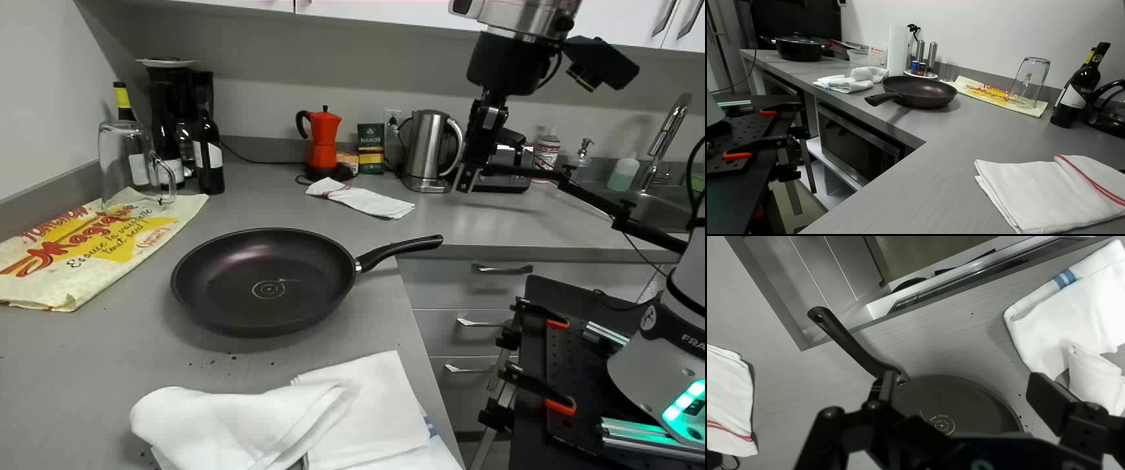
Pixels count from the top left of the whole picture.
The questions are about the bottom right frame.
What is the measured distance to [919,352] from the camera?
0.465 metres

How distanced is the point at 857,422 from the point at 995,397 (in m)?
0.375

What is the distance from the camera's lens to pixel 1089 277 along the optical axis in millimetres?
346

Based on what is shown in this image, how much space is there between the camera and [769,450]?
2.259ft

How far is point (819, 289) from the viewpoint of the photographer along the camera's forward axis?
2.515ft

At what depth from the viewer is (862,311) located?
85.1 centimetres

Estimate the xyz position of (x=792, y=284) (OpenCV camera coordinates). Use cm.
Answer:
(-33.2, -18.8, 64.5)

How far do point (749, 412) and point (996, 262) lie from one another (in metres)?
0.840

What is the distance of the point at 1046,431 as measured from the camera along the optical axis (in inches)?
20.14

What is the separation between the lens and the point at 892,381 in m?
0.139

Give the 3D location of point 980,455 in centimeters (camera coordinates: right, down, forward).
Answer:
(2.0, 3.2, 7.6)

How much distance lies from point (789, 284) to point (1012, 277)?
0.552m

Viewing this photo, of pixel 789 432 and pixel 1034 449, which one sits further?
pixel 789 432

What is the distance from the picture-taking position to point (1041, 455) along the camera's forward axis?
0.287 ft

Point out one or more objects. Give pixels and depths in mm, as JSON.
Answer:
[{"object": "handle", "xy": [847, 341], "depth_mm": 387}, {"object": "blue-striped cloth", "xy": [1076, 318], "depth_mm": 371}]

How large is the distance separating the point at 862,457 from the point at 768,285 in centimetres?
48.1

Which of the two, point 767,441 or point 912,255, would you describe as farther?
point 912,255

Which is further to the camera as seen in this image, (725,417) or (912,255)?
(912,255)
